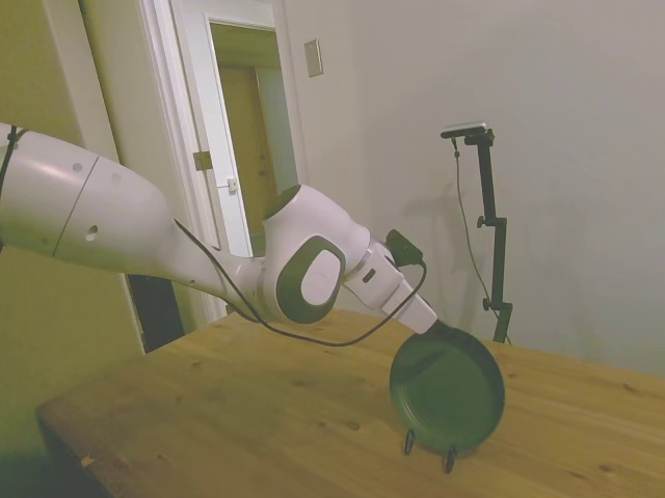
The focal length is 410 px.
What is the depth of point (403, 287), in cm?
53.9
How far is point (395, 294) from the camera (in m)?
0.542
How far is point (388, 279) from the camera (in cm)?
53.2
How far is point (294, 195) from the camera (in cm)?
51.5
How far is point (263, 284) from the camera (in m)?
0.508
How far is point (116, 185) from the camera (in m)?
0.385
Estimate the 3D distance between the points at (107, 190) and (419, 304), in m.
0.382
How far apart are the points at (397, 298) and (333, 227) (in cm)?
12.6
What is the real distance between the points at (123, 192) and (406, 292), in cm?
34.8
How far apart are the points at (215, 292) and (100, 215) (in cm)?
21.5
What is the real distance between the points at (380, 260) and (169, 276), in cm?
27.2
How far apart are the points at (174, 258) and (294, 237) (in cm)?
15.0
